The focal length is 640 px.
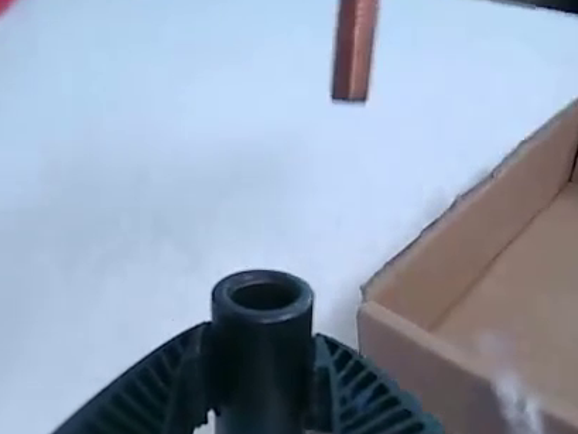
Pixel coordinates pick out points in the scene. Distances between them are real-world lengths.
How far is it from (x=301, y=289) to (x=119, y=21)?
0.400 meters

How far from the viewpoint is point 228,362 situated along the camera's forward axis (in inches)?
4.57

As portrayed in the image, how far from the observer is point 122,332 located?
0.768 ft

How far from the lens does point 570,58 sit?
1.201ft

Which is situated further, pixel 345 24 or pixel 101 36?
pixel 101 36

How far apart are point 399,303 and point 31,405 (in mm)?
127

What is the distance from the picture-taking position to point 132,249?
271mm

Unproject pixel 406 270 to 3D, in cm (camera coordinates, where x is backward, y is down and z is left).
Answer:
(-18.9, 1.6, -3.5)

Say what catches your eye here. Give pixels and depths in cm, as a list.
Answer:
- sleeve (262,402): 11.7 cm

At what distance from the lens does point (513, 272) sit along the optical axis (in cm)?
23.3

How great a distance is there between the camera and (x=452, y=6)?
436 millimetres

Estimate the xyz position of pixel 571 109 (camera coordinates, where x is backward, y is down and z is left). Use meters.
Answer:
(-0.243, -0.040, -0.105)

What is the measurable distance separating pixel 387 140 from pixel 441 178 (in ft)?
0.132

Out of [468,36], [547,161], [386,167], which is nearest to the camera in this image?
[547,161]

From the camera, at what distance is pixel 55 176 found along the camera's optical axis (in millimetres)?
321

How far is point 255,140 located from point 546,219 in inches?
5.77

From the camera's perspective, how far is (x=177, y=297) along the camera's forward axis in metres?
0.246

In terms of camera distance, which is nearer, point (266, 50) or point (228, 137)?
point (228, 137)
